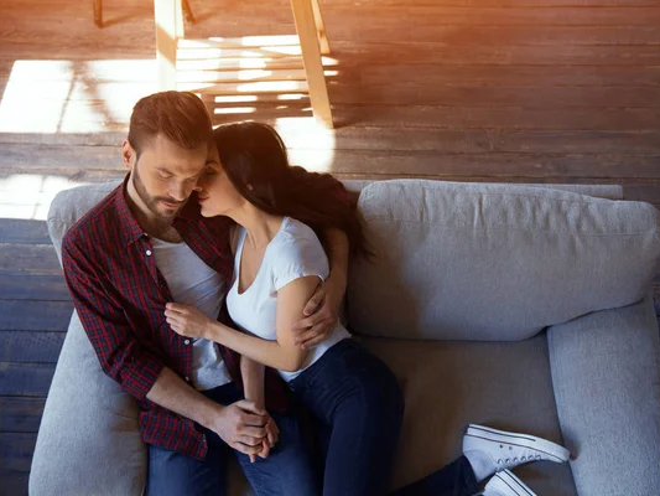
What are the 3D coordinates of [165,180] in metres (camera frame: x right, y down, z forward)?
(-0.34, -0.14, 1.64)

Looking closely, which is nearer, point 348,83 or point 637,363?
point 637,363

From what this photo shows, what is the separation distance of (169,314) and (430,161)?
1506 mm

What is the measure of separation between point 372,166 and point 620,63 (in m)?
1.19

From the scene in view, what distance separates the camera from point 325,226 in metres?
1.88

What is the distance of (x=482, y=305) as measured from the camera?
76.3 inches

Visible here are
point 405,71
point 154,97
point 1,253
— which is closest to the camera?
point 154,97

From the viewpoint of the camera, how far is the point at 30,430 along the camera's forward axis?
2.37m

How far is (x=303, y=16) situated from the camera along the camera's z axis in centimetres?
270

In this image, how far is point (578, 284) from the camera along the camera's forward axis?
1.88m

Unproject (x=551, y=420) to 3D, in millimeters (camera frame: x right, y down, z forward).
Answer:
(528, 411, 1902)

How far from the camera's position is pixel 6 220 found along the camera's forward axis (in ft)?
9.28

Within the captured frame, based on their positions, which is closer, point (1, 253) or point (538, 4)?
point (1, 253)

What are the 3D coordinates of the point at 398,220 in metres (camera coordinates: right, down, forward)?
(0.16, -0.07, 1.89)

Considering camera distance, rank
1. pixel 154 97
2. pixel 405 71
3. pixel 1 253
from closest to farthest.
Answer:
pixel 154 97 < pixel 1 253 < pixel 405 71

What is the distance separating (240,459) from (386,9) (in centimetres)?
233

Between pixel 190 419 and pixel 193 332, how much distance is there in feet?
0.65

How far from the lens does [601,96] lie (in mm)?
3198

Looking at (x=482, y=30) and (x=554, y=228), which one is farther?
(x=482, y=30)

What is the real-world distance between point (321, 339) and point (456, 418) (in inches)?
15.3

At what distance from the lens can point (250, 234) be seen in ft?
6.03

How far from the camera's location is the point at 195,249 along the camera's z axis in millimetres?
1827

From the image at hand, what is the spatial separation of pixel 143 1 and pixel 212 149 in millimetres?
2130
